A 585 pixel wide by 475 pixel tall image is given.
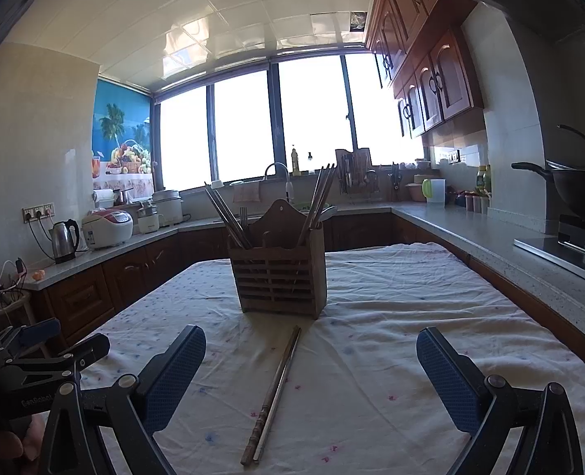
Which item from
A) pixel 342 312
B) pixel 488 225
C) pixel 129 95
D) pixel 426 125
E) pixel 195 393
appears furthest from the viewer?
pixel 129 95

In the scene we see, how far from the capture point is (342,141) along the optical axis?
2081 millimetres

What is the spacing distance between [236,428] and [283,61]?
2.62 meters

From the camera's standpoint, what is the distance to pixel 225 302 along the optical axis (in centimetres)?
47.7

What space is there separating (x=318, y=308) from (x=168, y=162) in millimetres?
2573

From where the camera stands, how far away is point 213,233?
162.4cm

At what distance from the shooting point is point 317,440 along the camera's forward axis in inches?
6.36

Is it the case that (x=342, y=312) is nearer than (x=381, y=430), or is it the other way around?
(x=381, y=430)

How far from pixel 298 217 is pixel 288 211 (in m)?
0.02

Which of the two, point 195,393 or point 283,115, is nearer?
point 195,393

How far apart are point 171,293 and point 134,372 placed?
0.31m

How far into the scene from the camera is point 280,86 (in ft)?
6.82

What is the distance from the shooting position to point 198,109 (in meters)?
2.23

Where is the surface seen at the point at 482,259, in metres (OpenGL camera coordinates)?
(0.405, -0.040, -0.430)

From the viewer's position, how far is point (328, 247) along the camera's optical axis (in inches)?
59.79

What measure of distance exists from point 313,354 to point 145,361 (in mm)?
240

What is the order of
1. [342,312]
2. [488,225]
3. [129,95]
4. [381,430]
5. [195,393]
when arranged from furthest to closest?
1. [129,95]
2. [488,225]
3. [342,312]
4. [195,393]
5. [381,430]

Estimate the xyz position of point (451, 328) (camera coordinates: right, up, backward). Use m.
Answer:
(0.216, -0.122, -0.280)

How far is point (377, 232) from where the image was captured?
56.82 inches

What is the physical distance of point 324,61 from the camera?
1961 mm

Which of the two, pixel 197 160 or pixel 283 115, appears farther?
pixel 197 160

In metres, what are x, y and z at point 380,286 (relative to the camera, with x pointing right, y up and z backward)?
(0.169, -0.093, -0.463)

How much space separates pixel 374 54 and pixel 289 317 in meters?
2.26
